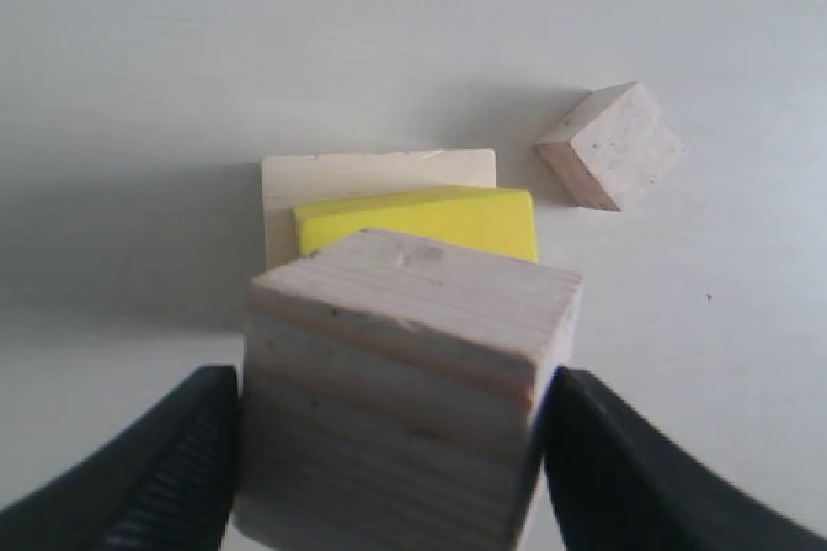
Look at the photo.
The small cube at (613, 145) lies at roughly 28.0 cm from the camera.
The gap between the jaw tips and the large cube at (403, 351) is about 2.8 cm.
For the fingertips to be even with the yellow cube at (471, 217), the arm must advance 6.1 cm.
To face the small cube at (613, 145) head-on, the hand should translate 8.9 cm to the right and 0.9 cm up.
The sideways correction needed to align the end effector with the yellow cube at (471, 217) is 1.8 cm to the right.
